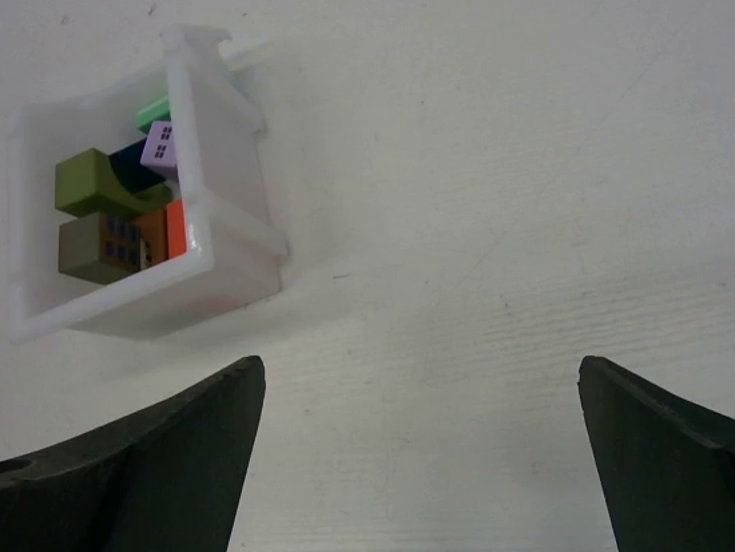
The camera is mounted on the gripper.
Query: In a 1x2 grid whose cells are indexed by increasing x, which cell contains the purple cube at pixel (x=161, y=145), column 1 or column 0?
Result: column 0
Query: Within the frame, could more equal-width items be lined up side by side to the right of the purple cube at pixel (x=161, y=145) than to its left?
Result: yes
